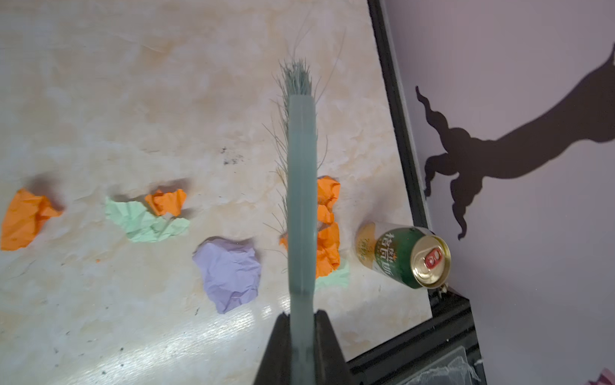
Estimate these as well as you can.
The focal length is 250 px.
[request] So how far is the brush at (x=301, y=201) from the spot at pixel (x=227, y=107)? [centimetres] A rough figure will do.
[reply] Around 29 cm
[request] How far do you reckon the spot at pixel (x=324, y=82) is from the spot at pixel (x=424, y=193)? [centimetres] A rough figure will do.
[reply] Around 27 cm
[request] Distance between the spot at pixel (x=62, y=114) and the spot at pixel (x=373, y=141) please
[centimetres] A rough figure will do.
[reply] Around 39 cm
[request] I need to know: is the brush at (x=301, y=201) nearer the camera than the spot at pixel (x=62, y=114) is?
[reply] Yes
